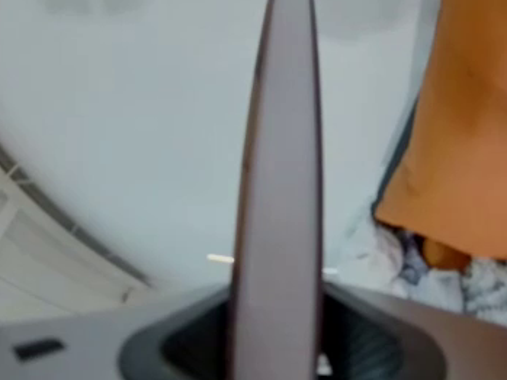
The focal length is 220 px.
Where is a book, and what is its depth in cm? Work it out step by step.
Pixel: (275, 163)
Endpoints: (240, 192), (321, 196)
Apparent size = √((321 − 240)² + (196 − 192)²) = 81 px
Real size ≈ 3.9 cm
Depth = focal length × real size / apparent size = 220 × 3.9 / 81 = 10.6 cm
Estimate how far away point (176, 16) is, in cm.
33.3
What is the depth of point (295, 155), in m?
0.11
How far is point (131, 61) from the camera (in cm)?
40.8
